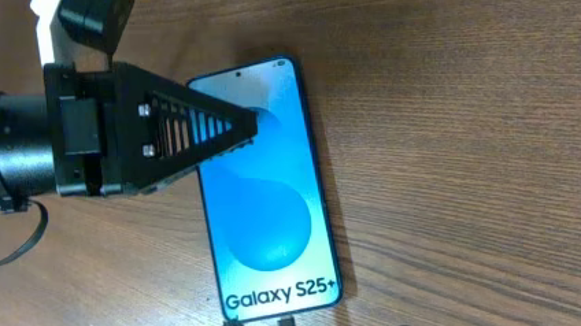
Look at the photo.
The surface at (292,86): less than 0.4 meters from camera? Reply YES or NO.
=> YES
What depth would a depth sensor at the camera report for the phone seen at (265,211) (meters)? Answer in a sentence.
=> I'd estimate 0.278 meters.
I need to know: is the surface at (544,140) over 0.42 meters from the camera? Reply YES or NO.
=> NO
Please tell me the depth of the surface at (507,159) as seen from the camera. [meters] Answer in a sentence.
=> That's 0.206 meters.
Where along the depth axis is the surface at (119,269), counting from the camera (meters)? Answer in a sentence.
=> It's roughly 0.437 meters from the lens.
